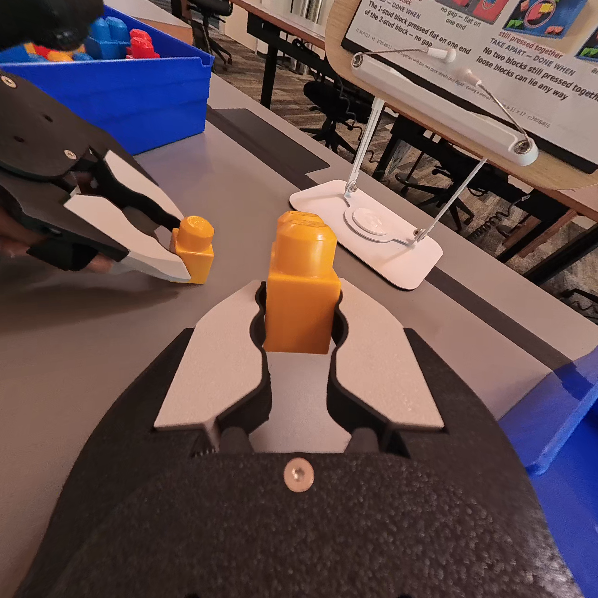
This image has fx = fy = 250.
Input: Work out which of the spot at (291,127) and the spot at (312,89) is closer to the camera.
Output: the spot at (291,127)
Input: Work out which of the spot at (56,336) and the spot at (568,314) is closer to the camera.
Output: the spot at (56,336)
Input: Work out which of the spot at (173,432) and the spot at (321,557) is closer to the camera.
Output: the spot at (321,557)
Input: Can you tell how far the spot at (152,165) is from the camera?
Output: 13.4 inches
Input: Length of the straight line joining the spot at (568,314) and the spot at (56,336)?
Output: 25.3 inches
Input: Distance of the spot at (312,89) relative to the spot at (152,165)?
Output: 85.5 inches
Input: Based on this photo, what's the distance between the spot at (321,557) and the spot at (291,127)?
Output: 26.7 inches
